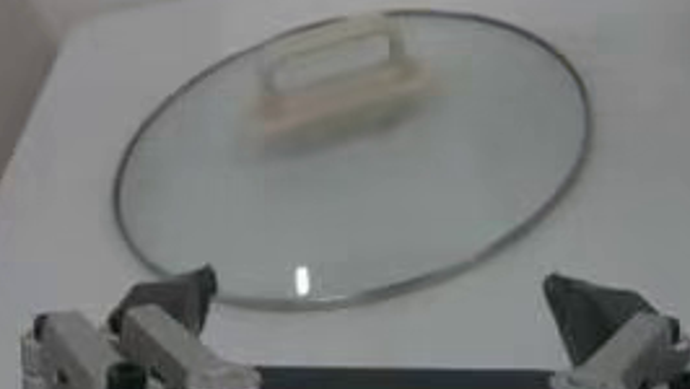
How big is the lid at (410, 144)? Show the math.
Real size ≈ 27.3 cm
Edges: (118, 217), (587, 100)
Size in the image = √((587 − 118)² + (217 − 100)²) = 483 px
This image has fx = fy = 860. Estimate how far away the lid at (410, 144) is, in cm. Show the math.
Depth = focal length × real size / size in the image = 860 × 27.3 / 483 = 48.6 cm
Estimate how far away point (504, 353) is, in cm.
35.0
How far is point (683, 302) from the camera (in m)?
0.354
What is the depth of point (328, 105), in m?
0.478
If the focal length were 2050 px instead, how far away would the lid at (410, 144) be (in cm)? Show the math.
Depth = focal length × real size / size in the image = 2050 × 27.3 / 483 = 115.9 cm
